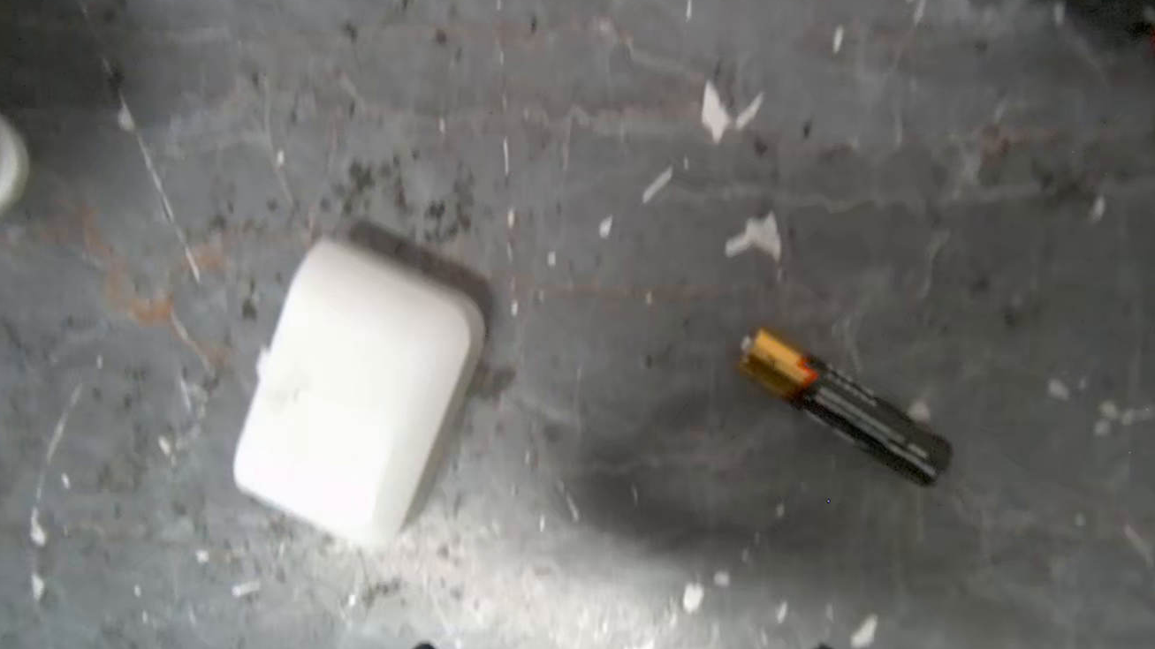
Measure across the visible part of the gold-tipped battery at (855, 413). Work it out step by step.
Real span: about 4.8 cm
Edges: (742, 343), (946, 470)
Apparent span = sqrt((946 - 742)^2 + (470 - 343)^2) = 240 px
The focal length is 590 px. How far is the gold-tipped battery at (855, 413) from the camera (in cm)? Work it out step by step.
Distance from the camera = focal length * real span / apparent span = 590 * 4.8 / 240 = 11.8 cm
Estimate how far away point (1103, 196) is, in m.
0.11
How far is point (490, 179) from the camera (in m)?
0.12
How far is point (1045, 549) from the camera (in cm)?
12.0
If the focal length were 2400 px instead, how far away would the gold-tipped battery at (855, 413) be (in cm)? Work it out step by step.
Distance from the camera = focal length * real span / apparent span = 2400 * 4.8 / 240 = 48.0 cm
